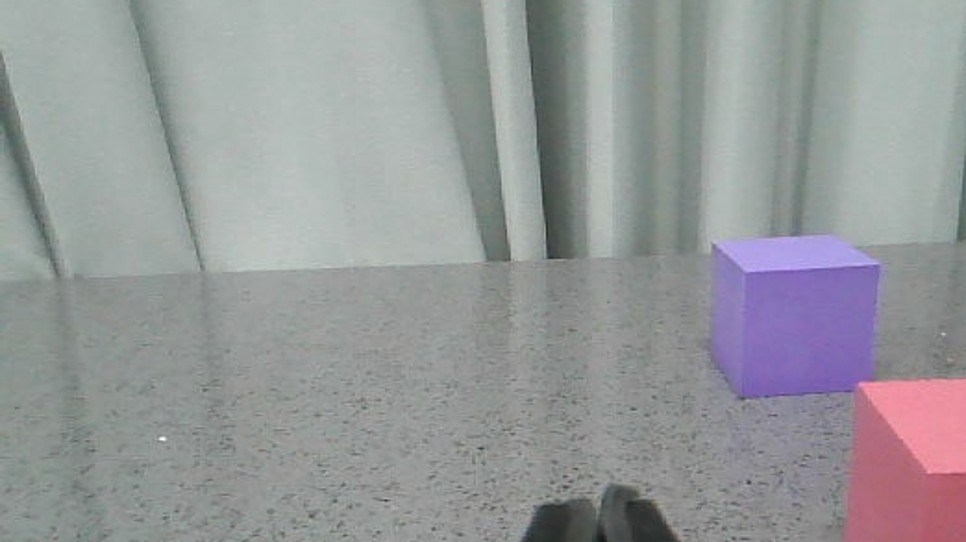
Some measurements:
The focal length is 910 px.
**Question:** From this photo, how wide is the purple cube in centimeters? Leave out the unit.
**Answer:** 7.9

